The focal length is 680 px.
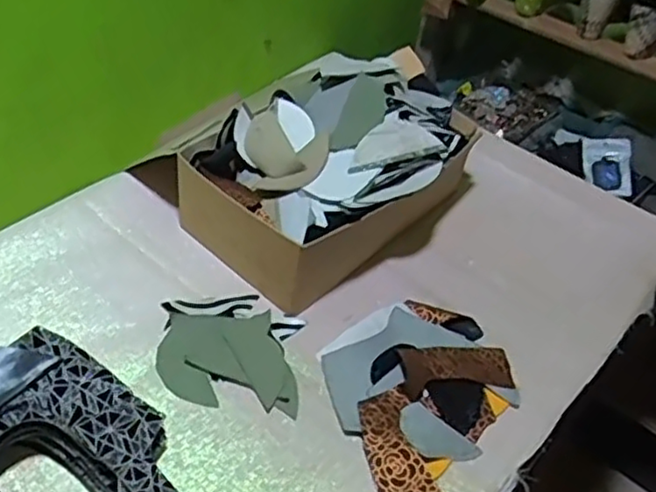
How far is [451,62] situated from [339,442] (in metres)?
1.06

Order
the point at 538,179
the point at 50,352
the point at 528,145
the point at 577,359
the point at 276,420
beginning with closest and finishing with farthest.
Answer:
1. the point at 50,352
2. the point at 276,420
3. the point at 577,359
4. the point at 538,179
5. the point at 528,145

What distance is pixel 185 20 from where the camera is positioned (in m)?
0.86

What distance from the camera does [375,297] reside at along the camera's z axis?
772 mm

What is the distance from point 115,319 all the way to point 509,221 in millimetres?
492

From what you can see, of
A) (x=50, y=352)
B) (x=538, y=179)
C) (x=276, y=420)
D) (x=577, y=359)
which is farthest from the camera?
(x=538, y=179)

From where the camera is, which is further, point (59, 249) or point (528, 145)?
point (528, 145)

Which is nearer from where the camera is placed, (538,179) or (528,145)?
(538,179)

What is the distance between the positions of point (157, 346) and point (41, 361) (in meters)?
0.13

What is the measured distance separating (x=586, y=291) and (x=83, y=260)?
578 millimetres

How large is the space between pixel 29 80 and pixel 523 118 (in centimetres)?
78.8

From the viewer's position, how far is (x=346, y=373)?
692 mm

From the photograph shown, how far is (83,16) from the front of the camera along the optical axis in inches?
28.37

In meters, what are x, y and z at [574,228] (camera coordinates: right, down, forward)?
(0.307, -0.022, 0.868)

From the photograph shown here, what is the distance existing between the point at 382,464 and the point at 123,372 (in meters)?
0.26

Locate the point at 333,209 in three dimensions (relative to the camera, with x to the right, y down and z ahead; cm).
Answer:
(0.6, -4.0, 74.6)

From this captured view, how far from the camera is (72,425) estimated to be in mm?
560

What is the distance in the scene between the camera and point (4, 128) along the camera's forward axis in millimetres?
716

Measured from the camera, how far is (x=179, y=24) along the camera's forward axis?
85.5 cm

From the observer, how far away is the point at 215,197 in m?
0.71

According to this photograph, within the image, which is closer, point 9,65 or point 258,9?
point 9,65

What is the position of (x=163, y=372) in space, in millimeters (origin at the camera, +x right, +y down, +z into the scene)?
(-163, 125, 666)

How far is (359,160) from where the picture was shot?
2.499 ft
